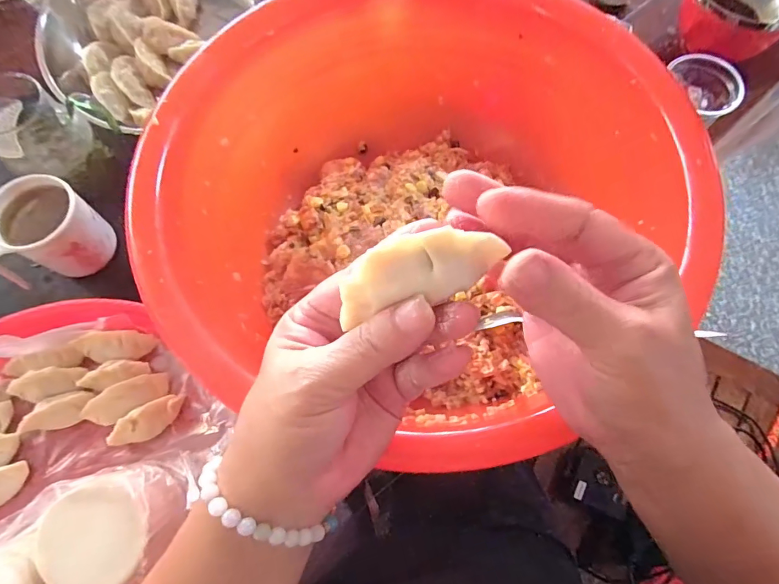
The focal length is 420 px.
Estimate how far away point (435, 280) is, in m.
0.158
